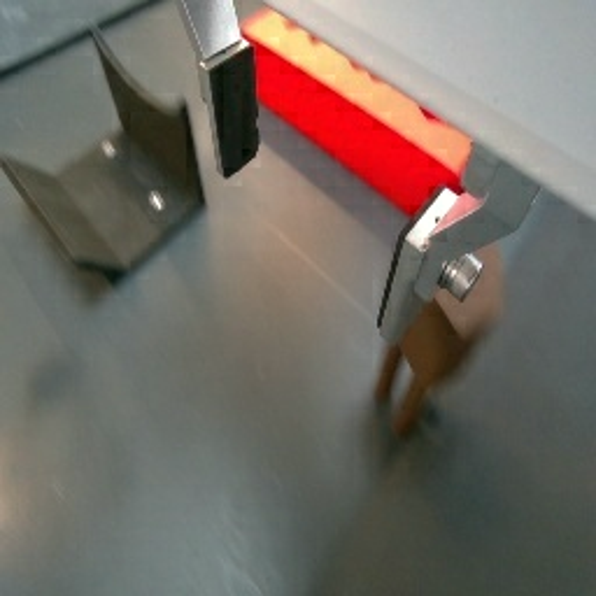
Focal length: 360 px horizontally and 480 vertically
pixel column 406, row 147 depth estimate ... 27 centimetres
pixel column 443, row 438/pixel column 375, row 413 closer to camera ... pixel column 443, row 438
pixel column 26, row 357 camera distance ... 24 centimetres
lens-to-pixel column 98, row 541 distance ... 19 centimetres
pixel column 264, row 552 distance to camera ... 19 centimetres
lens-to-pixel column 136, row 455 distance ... 21 centimetres
